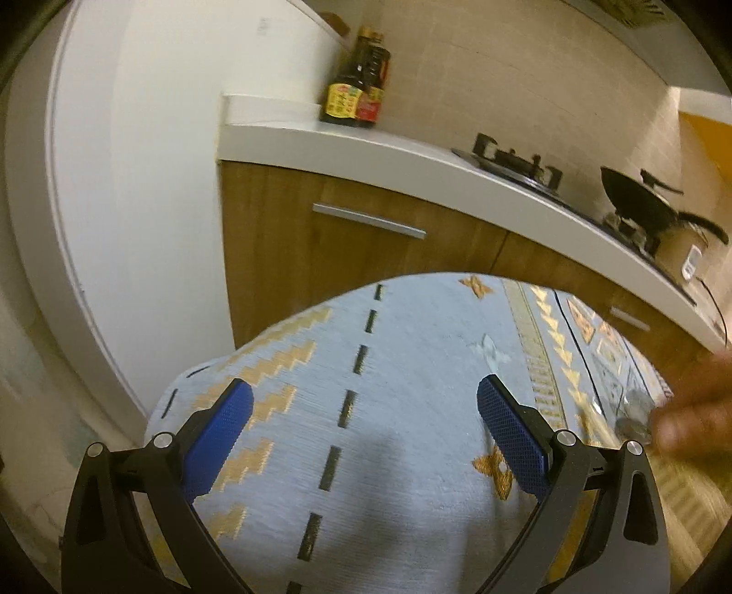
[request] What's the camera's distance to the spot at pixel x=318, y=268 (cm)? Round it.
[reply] 40 cm from the camera.
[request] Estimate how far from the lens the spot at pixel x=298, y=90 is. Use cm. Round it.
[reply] 42 cm from the camera.
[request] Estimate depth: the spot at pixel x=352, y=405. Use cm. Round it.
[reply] 16 cm or so.
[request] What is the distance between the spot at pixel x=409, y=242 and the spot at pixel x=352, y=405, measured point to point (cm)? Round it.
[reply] It comes to 24 cm.
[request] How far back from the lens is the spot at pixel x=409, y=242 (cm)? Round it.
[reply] The camera is 35 cm from the spot at pixel x=409, y=242.
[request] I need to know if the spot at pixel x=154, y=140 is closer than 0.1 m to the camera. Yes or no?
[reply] No.
